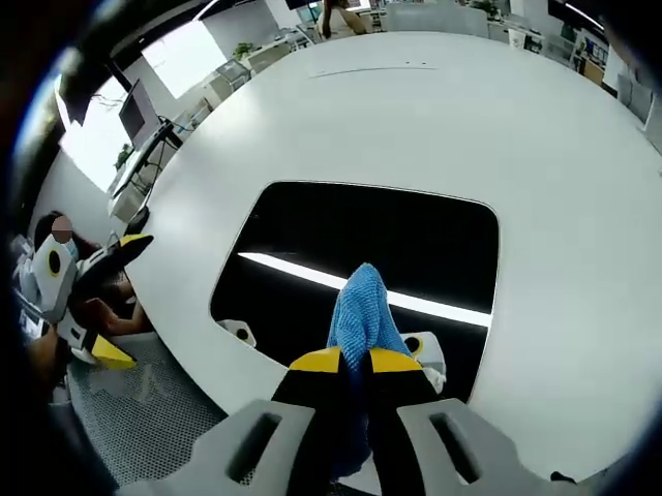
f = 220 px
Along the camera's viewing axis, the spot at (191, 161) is 0.389 m out.
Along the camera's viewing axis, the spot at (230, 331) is 0.163 m out.
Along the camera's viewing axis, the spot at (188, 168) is 0.374 m out.
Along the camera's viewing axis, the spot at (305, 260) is 0.170 m out.
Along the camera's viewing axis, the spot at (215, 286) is 0.189 m out.
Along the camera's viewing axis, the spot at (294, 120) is 0.297 m out.
